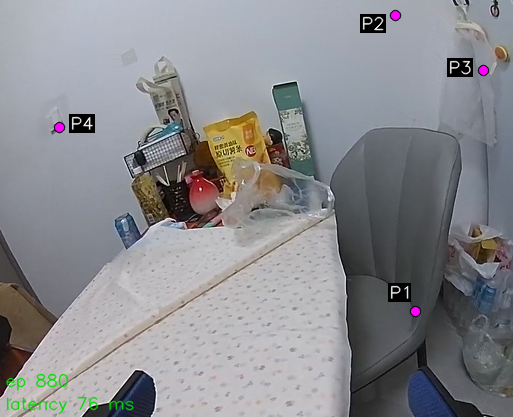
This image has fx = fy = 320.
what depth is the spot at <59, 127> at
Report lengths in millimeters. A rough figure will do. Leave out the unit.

1306

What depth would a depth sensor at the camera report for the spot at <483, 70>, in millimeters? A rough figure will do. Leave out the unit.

878

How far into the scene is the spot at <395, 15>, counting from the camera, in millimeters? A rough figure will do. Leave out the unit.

968

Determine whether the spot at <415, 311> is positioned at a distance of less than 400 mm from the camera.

no

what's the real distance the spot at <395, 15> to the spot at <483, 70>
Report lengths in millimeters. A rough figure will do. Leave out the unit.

376

